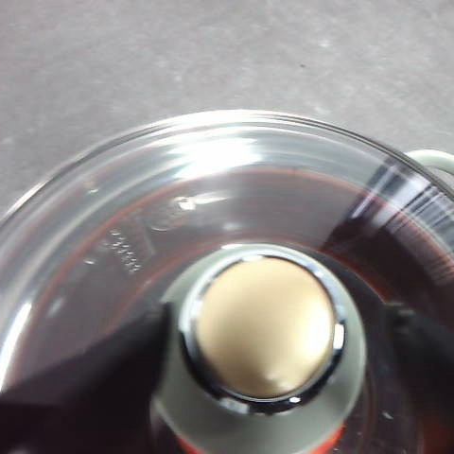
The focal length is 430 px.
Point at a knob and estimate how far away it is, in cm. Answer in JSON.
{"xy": [266, 326], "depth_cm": 12.2}
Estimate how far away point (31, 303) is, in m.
0.179
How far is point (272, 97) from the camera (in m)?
0.417
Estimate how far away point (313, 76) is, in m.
0.435
